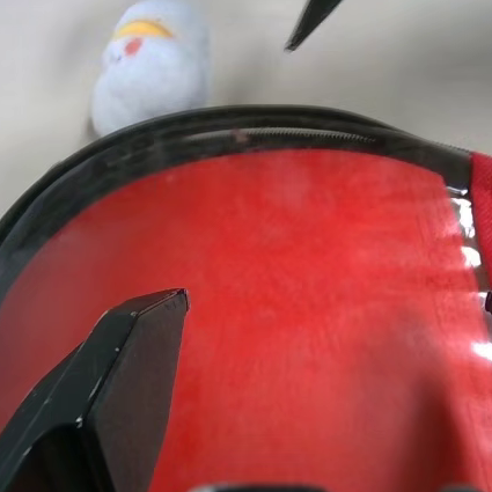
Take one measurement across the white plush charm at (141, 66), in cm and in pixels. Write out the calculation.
Actual span ≈ 4.2 cm
Opposite edges: (103, 66), (208, 66)
Apparent span = 208 − 103 = 105 px
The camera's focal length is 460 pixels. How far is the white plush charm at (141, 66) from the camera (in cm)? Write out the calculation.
Depth = focal length × actual span / apparent span = 460 × 4.2 / 105 = 18.4 cm
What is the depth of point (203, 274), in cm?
14.0
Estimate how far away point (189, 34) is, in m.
0.190
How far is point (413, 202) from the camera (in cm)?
15.1
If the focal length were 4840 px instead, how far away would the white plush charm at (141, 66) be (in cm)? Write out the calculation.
Depth = focal length × actual span / apparent span = 4840 × 4.2 / 105 = 193.6 cm
